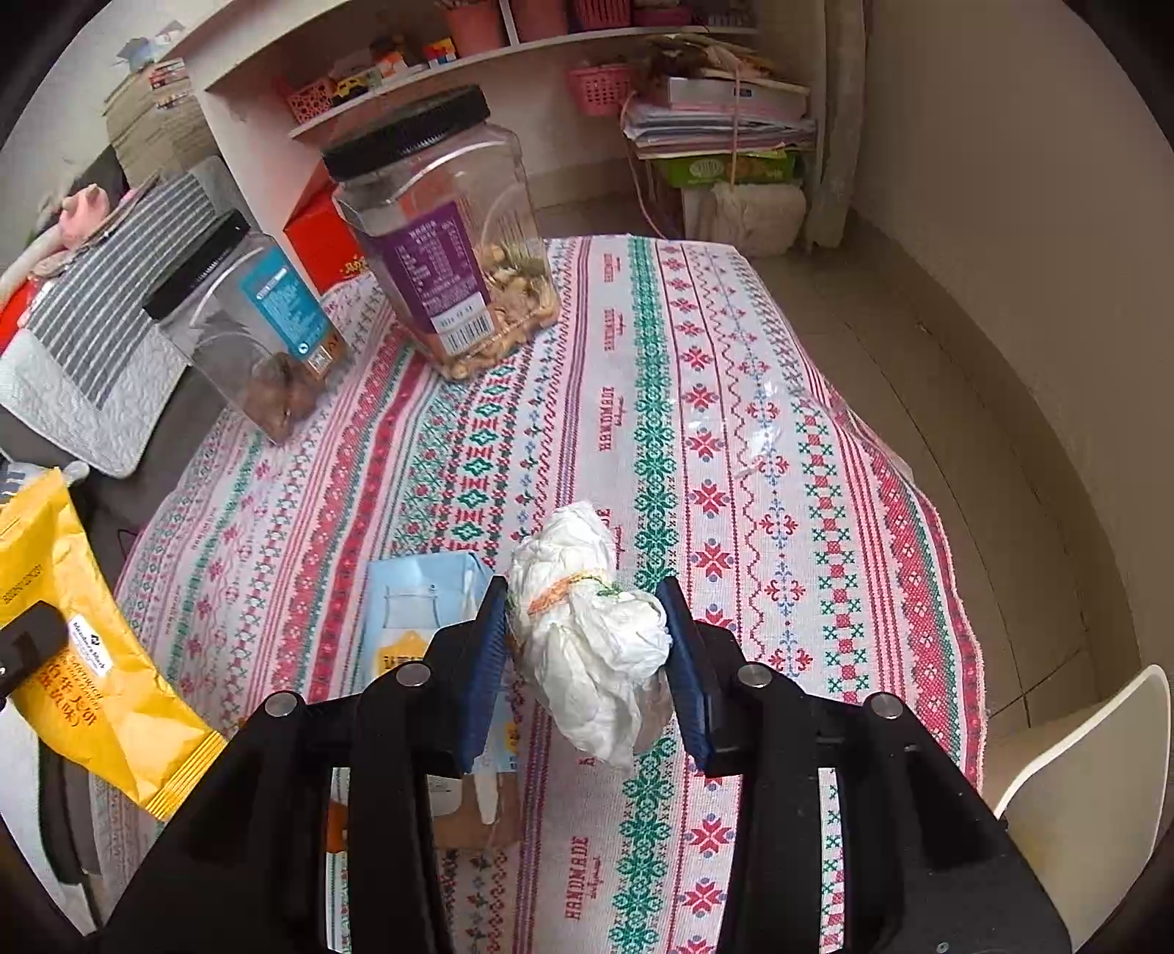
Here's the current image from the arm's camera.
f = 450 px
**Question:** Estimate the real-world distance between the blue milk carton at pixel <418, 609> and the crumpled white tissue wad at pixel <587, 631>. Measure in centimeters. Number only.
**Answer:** 9.4

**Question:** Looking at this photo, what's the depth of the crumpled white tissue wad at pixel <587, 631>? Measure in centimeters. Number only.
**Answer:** 9.2

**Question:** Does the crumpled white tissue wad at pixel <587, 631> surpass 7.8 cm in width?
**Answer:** nope

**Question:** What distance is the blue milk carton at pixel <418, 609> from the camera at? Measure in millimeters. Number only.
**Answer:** 158

